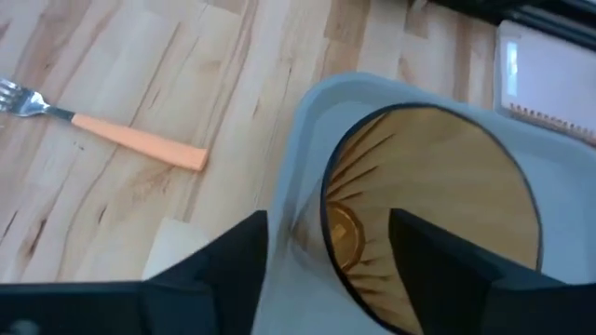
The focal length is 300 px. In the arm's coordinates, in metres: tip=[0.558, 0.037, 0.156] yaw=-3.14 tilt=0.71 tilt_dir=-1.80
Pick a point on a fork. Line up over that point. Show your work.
Fork: pixel (21, 100)
Spot straight below the gripper: (279, 253)
Offset right in the picture ≈ -0.217 m
Offset up in the picture ≈ 0.116 m
Picture right, in the arm's axes = (cos(yaw), sin(yaw)) = (cos(-3.14), sin(-3.14)) = (-1.000, -0.002)
Picture up, in the arm's axes = (-sin(yaw), cos(yaw)) = (0.002, -1.000)
Move = offset right · picture right + offset up · picture up = -0.217 · (-1.000, -0.002) + 0.116 · (0.002, -1.000) = (0.217, -0.116) m
Target = tip + move = (0.558, 0.037) + (0.217, -0.116) = (0.775, -0.079) m
Distance to move = √(0.217² + (-0.116)²) = 0.246 m
Lined up before the move (within 0.02 m)? 0.246 ≥ 0.02, so no
